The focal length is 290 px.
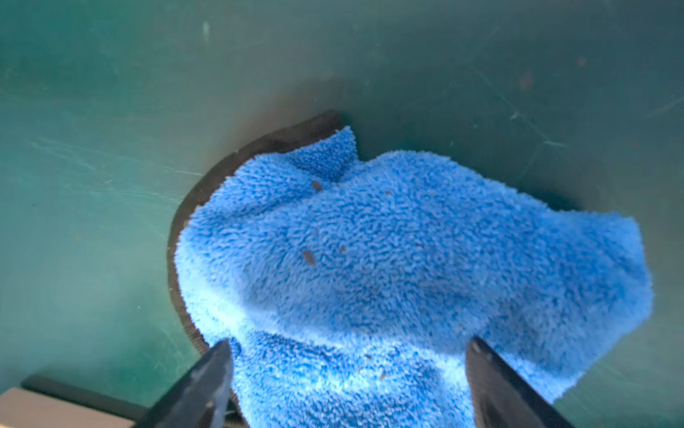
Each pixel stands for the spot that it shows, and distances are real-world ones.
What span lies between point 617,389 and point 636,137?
0.096 meters

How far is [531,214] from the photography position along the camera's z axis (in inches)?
3.58

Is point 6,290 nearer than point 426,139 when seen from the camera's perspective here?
No

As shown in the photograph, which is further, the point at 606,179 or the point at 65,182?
the point at 65,182

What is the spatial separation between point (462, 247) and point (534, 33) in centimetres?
7.5

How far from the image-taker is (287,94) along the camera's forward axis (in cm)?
11.7

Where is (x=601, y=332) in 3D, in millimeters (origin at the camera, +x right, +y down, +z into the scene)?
(77, 33, 86)

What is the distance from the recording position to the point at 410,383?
0.089 metres

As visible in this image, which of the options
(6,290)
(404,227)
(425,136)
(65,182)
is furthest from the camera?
(6,290)

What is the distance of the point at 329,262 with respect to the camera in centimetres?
8.6

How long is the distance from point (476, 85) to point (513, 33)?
0.019 meters

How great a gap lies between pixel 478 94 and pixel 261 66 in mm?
87

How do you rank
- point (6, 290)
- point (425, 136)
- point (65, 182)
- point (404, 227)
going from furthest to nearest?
point (6, 290) → point (65, 182) → point (425, 136) → point (404, 227)

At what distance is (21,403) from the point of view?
180 mm

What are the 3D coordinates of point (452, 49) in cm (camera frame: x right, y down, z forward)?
(4.1, -5.6, 10.3)

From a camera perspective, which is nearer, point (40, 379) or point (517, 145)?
point (517, 145)

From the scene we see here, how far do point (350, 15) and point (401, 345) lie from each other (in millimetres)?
109

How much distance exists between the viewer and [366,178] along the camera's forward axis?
0.303ft

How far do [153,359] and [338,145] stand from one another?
155 mm

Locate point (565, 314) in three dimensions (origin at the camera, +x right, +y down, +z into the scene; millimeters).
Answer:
(66, 28, 85)

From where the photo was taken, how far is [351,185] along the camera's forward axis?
0.091 meters

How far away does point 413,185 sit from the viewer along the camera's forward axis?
92mm

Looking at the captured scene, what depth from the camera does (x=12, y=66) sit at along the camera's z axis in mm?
138
